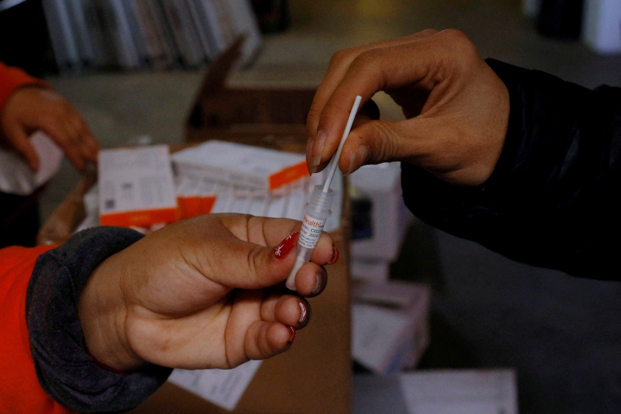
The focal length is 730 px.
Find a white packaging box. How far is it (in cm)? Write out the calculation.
Position in the image: (241, 166)
Edge pixels: (172, 159), (307, 171)
Size in pixels = √((307 - 172)² + (171 - 159)²) = 136 px
True size ≈ 12.0 cm
Distance from the camera = focal length · true size / size in pixels = 730 · 12.0 / 136 = 64.4 cm
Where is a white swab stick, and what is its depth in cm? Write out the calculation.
Position in the image: (340, 146)
Edge pixels: (323, 192), (359, 95)
Size in pixels = √((359 - 323)² + (192 - 95)²) = 103 px
True size ≈ 5.6 cm
Distance from the camera = focal length · true size / size in pixels = 730 · 5.6 / 103 = 39.7 cm
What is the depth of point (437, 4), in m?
0.648
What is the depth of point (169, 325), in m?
0.448
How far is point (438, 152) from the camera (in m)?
0.440
